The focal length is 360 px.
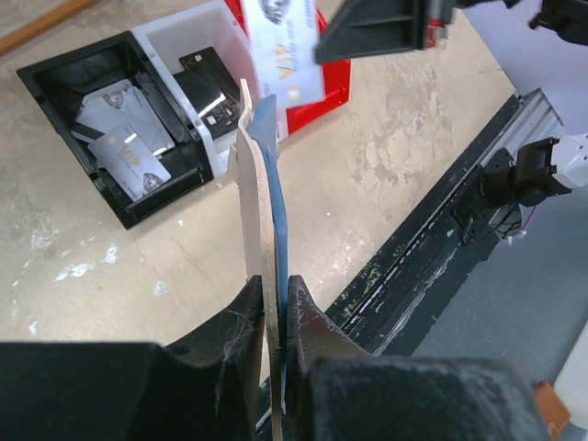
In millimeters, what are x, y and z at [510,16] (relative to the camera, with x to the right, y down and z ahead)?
(421, -411, 702)

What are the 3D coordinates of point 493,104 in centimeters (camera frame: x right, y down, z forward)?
(39.3, -24.0, 71.3)

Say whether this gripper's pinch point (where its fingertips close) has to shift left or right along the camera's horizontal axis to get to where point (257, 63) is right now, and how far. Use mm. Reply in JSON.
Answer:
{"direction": "left", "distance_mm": 24}

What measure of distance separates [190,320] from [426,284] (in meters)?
0.371

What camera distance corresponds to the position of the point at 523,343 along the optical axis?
64.1 cm

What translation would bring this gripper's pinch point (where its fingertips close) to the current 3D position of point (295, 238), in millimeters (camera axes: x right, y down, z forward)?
(4, -4, 364)

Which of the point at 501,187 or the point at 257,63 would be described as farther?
the point at 501,187

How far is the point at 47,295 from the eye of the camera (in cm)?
39.2

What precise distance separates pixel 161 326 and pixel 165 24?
1.158 feet

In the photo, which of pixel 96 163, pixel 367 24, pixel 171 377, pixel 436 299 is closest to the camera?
pixel 171 377

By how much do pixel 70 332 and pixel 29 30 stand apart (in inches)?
13.60

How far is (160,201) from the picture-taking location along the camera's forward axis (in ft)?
1.369

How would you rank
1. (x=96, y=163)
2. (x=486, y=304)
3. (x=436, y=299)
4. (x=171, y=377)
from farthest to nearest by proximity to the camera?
(x=486, y=304), (x=436, y=299), (x=96, y=163), (x=171, y=377)

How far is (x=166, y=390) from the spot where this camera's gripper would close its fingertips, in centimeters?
10.6

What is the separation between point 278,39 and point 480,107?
1.873 feet

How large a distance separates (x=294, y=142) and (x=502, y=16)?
542mm

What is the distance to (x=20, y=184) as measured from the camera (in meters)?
0.397

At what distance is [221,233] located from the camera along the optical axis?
0.473m

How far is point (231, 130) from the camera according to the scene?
1.593ft

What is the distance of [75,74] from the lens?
1.274 feet

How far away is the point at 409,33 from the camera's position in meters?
0.280

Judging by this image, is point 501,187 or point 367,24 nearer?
point 367,24

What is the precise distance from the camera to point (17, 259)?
0.386m

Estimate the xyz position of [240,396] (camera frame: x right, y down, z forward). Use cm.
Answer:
(-1.4, 4.0, 8.3)

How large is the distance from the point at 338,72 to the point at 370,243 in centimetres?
25.9

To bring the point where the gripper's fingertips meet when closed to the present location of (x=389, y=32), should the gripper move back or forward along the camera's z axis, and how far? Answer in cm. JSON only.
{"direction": "forward", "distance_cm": 13.4}
